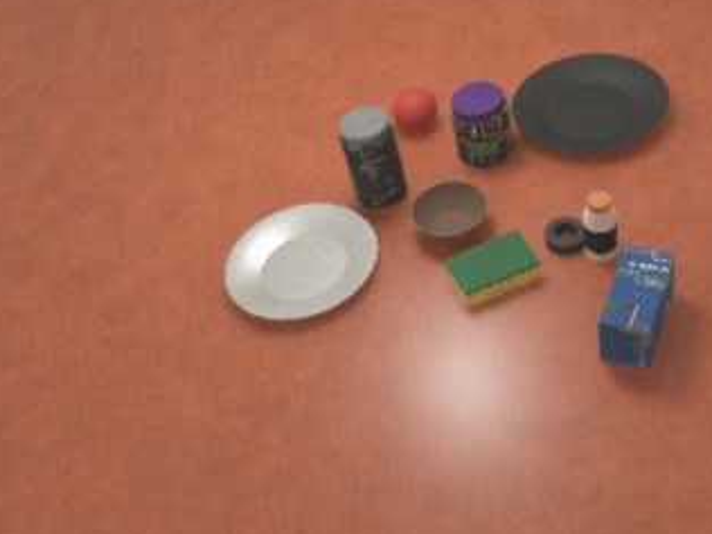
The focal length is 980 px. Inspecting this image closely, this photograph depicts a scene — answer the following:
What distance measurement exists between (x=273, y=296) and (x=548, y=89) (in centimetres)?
56.4

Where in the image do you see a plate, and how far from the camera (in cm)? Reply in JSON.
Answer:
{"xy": [300, 262], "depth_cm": 143.4}

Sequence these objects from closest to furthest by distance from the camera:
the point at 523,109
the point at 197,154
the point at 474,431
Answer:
the point at 474,431
the point at 523,109
the point at 197,154

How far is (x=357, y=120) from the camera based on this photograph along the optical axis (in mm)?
1405

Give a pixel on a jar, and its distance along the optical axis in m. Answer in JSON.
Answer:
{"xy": [372, 158], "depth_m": 1.398}

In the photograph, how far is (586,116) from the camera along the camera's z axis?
1.515 m

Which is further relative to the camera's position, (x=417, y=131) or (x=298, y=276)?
(x=417, y=131)

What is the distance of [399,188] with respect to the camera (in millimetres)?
1458

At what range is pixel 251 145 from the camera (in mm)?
1653

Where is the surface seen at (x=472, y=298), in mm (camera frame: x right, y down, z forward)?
(155, 41, 1298)

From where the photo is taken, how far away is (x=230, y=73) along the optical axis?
5.937 ft

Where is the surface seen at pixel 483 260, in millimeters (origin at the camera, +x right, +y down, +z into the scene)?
(173, -10, 1321)

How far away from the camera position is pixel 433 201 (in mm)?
1437

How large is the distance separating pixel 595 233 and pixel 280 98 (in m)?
0.679

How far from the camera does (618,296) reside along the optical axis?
1173 millimetres

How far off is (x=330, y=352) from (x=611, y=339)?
0.373 meters

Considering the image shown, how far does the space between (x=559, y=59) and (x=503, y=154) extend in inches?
9.18

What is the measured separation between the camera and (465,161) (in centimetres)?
149.2
